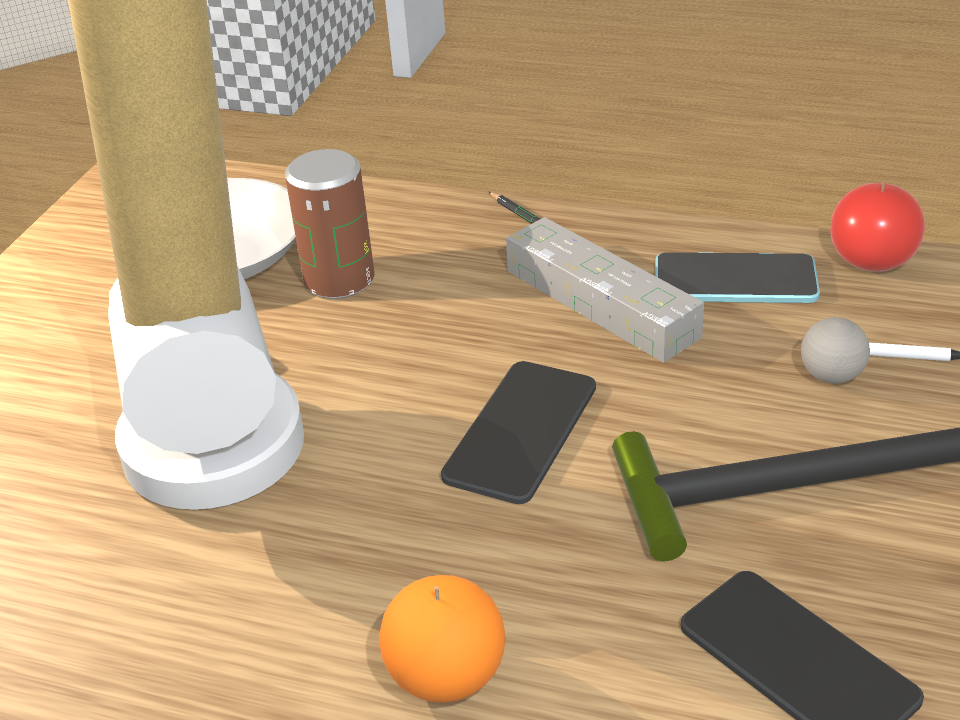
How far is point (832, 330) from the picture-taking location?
1042 mm

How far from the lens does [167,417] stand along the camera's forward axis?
948 millimetres

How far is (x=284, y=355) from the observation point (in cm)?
114.5

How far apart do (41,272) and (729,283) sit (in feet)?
2.130

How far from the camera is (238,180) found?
1308 millimetres

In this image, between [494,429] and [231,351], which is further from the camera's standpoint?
[494,429]

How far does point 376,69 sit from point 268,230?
2.283m

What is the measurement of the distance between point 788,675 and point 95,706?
44.7cm

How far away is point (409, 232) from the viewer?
50.66 inches

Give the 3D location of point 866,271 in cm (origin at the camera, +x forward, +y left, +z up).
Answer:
(119.0, -34.7, 8.0)

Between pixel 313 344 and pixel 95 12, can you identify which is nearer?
pixel 95 12

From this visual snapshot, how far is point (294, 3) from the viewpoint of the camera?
10.556 ft

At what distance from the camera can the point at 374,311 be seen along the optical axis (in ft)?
3.896

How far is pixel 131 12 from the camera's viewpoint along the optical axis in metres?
0.789

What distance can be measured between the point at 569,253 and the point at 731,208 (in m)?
1.753

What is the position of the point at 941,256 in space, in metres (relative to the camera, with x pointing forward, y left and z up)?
(1.202, -0.419, 0.094)

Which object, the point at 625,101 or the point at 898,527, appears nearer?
the point at 898,527

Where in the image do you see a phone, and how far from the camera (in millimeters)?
(796, 655), 850 millimeters
